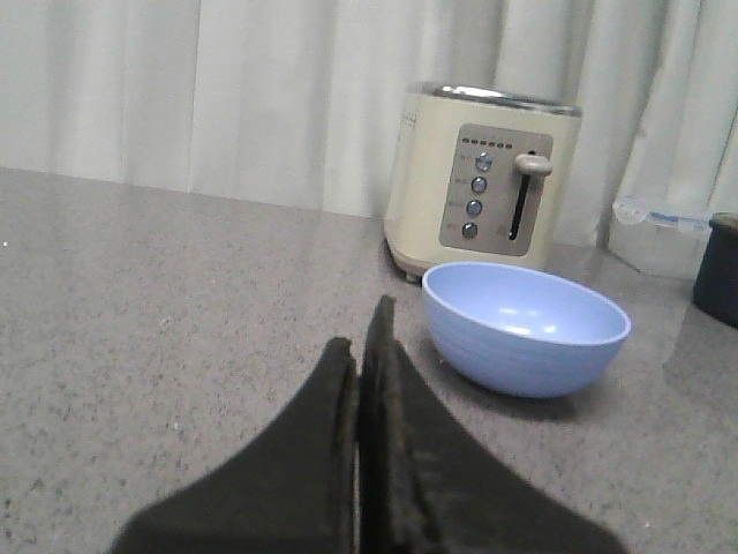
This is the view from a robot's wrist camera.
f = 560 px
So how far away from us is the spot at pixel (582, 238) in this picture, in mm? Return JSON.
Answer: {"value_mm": 792}
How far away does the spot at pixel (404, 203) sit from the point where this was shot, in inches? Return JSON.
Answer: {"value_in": 21.0}
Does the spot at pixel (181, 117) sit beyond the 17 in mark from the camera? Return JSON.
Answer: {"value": true}
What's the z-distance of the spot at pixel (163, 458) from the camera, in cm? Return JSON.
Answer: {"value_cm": 26.3}
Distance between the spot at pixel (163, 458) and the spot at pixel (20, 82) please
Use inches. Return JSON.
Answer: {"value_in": 26.0}
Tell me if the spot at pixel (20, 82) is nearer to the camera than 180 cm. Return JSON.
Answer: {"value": true}
